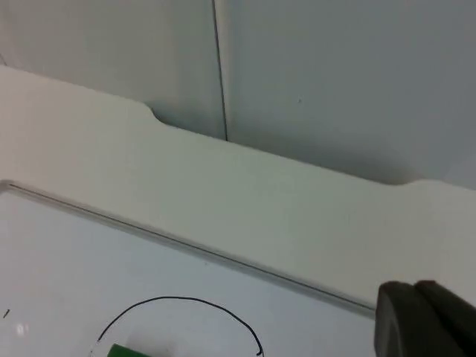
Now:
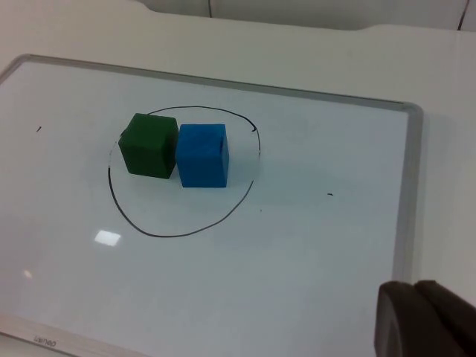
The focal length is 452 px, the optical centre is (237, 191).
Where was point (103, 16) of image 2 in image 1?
[101, 128]
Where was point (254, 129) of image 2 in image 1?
[260, 352]
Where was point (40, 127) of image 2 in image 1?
[8, 311]
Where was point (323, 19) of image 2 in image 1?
[357, 160]
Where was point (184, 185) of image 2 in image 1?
out of view
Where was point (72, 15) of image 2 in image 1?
[67, 121]
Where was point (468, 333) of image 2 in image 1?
on the gripper
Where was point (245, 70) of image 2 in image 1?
[258, 240]
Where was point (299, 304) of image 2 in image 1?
out of view
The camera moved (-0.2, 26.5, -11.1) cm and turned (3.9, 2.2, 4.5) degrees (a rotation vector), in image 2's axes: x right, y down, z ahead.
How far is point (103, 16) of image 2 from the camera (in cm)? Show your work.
Match in image 1: (101, 128)
Lens distortion: small
Without the rotation = (101, 128) rotated by (-3.9, -2.2, -4.5) degrees = (79, 170)
Shift in y = 170 - 16 = 154 px
Pixels from centre = 170 - 191 = -21 px
Depth = (focal length * move down - pixels from centre * move ahead) / shift = (452 * 26.5 - (-21) * (-11.1)) / 154 = (11978 - 233.1) / 154 = 11744.9 / 154 = 76.3 cm
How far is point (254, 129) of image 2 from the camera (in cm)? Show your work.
Match in image 1: (260, 352)
Lens distortion: small
Without the rotation = (260, 352) rotated by (-3.9, -2.2, -4.5) degrees = (257, 386)
Shift in y = 386 - 129 = 257 px
Pixels from centre = 386 - 191 = 195 px
Depth = (focal length * move down - pixels from centre * move ahead) / shift = (452 * 26.5 - 195 * (-11.1)) / 257 = (11978 - (-2164.5)) / 257 = 14142.5 / 257 = 55.0 cm
